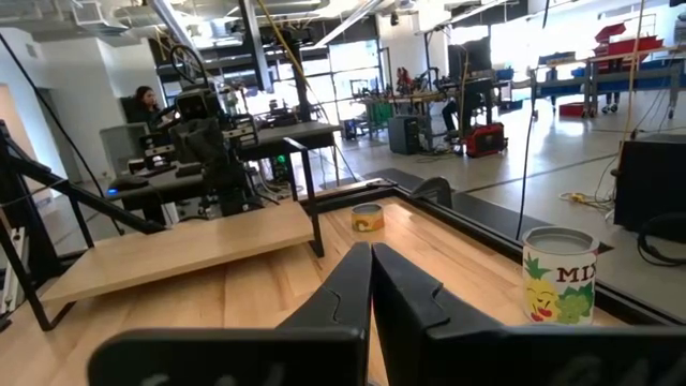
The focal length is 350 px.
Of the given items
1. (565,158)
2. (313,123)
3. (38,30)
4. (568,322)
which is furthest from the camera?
(38,30)

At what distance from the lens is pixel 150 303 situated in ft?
1.678

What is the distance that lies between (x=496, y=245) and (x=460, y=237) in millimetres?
68

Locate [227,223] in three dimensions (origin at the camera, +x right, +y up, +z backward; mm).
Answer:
(-219, -54, -674)

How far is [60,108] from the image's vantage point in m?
4.115

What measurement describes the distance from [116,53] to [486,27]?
4.722 metres

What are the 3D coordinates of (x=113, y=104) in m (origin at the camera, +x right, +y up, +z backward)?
(-2.807, 1.126, -4.256)

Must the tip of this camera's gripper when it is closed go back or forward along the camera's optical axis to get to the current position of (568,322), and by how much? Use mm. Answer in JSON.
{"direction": "forward", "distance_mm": 224}

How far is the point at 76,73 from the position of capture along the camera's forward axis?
4090 millimetres

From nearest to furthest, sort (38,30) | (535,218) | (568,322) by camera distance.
(568,322), (535,218), (38,30)

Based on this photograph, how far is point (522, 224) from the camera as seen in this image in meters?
2.411

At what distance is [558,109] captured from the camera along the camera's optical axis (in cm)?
503.2

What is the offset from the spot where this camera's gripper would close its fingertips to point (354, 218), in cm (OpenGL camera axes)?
(1.5, -2.4, -55.5)

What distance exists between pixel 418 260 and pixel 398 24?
485.8 cm

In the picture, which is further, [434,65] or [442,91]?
[434,65]

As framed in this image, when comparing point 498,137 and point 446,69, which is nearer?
point 498,137

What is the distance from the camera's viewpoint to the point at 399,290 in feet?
0.241

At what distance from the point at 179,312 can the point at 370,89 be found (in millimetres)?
4672

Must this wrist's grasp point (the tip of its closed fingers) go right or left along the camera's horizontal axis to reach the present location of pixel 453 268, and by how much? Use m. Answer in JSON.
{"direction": "right", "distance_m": 0.147}

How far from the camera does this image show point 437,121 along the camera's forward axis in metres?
4.660

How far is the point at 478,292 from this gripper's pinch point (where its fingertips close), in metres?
0.364

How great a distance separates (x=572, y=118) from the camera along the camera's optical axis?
5.072 metres

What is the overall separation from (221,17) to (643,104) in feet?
17.681

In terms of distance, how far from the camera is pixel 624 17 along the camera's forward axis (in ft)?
14.015

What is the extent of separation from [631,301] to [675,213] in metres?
2.033

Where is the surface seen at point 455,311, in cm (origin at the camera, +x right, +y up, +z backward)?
(2.1, -2.1, -6.4)

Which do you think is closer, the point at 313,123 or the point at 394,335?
the point at 394,335
